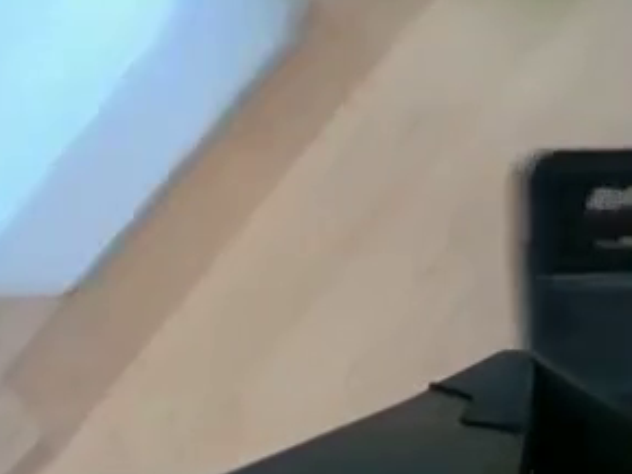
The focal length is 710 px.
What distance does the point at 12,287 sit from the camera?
1.064ft

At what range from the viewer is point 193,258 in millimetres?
330

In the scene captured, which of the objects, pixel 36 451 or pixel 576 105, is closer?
pixel 576 105

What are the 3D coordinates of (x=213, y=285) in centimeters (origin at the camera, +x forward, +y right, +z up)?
(32.2, -4.3, -2.1)

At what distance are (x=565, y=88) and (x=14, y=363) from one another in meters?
0.283

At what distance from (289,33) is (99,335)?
0.532 feet

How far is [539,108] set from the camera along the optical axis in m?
0.268

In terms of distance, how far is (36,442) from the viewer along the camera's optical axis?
13.72 inches

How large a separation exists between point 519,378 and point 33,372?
12.53 inches

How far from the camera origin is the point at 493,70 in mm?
282

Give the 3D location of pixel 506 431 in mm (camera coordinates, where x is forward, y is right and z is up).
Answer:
(62, 17, -18)

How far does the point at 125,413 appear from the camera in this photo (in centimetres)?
32.9

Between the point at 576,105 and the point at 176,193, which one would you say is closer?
the point at 576,105

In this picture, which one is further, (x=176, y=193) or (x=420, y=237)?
(x=176, y=193)

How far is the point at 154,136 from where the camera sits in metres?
0.313

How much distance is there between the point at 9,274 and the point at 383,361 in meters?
0.158

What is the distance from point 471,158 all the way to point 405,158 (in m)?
0.028

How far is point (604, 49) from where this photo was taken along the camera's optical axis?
26.1 cm

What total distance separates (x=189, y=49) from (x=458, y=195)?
0.119 meters

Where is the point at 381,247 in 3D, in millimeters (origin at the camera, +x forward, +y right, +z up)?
(287, 27, -5)

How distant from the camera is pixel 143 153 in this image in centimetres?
31.6
